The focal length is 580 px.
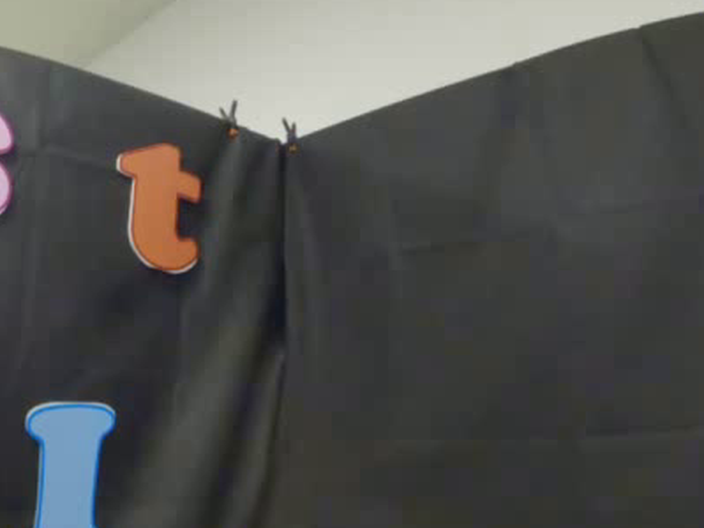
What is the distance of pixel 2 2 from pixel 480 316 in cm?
203.0

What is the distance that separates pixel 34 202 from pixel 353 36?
0.969 m

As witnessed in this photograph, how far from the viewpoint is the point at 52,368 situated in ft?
2.358

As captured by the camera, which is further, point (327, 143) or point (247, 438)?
point (327, 143)

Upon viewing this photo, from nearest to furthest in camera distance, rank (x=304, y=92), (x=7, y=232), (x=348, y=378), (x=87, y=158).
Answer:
(x=7, y=232)
(x=87, y=158)
(x=348, y=378)
(x=304, y=92)

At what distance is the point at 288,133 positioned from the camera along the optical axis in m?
1.322

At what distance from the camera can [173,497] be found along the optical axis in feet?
2.708

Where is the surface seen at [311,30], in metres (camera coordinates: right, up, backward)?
(-0.041, 0.708, -1.461)

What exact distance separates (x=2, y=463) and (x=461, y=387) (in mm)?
704

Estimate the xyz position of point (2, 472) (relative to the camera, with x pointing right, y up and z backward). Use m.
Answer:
(-0.464, -0.337, -0.627)

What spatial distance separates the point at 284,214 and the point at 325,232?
119 millimetres

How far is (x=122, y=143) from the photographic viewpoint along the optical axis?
3.068ft

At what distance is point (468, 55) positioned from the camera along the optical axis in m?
1.165

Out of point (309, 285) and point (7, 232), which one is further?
point (309, 285)

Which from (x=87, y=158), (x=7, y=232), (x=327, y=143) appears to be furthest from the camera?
(x=327, y=143)

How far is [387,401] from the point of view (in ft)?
3.041

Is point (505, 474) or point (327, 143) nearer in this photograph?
point (505, 474)

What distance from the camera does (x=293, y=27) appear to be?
150.2 centimetres

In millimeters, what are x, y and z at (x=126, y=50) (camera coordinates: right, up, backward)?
(-810, 1005, -2040)

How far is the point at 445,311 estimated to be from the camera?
936mm

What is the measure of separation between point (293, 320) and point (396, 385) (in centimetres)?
26.2

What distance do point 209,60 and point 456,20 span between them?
33.53 inches

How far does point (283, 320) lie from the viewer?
1.085 meters
